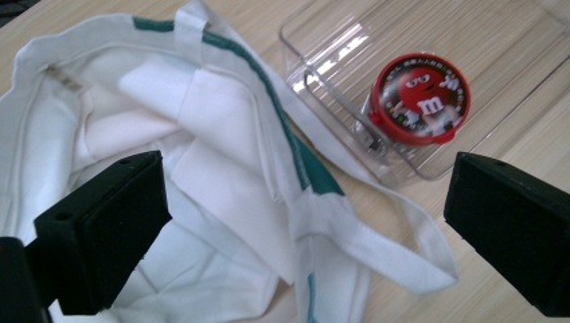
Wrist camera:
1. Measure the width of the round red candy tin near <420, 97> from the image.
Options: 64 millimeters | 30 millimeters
64 millimeters
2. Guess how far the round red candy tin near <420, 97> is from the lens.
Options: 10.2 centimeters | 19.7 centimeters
19.7 centimeters
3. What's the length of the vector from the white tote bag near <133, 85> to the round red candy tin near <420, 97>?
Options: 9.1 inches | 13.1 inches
9.1 inches
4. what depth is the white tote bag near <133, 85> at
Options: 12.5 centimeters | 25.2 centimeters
25.2 centimeters
